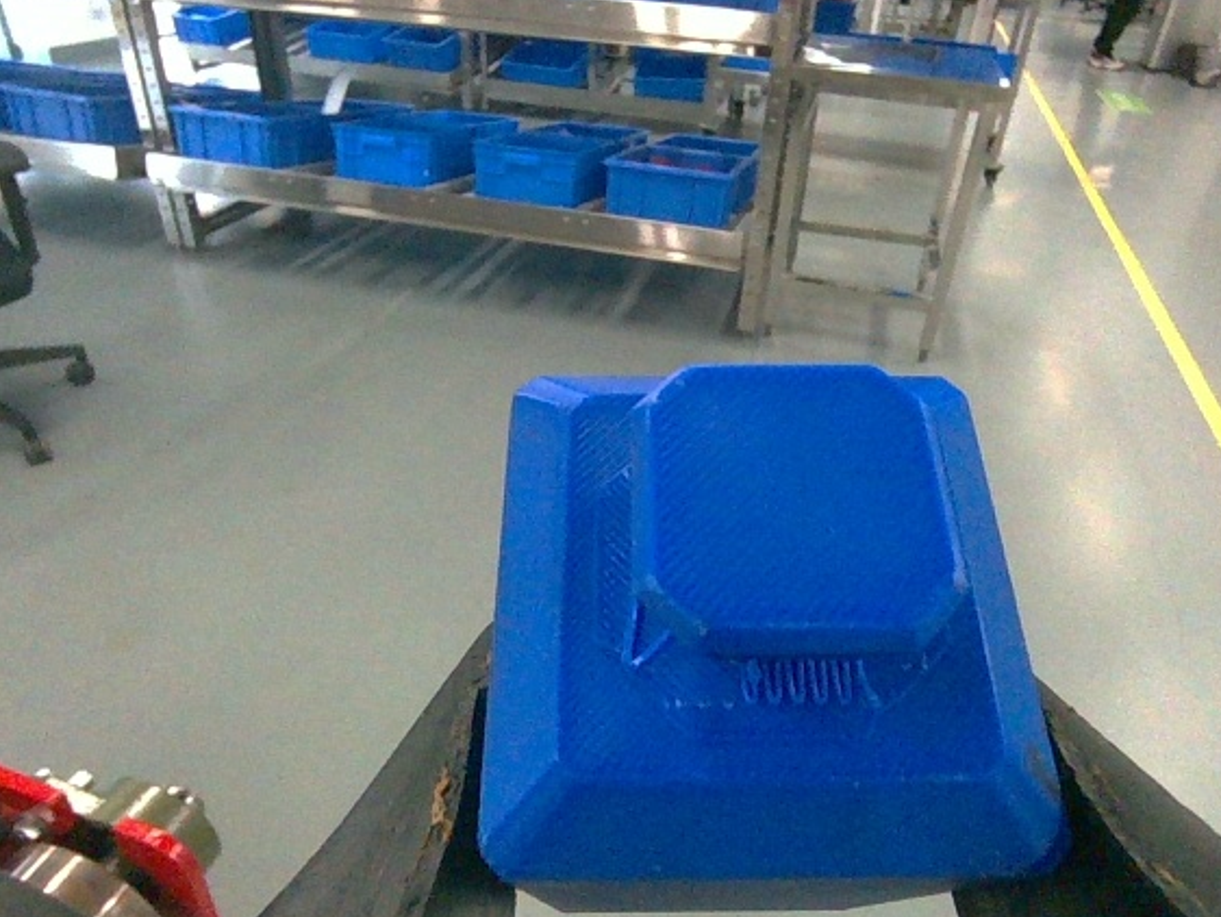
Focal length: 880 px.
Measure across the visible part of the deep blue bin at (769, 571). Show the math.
Real size ≈ 4.5 cm
Endpoints: (766, 367), (774, 906)
Apparent size = √((774 − 766)² + (906 − 367)²) = 539 px
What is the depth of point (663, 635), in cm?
6.8
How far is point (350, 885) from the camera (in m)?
0.06
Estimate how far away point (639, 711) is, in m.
0.07
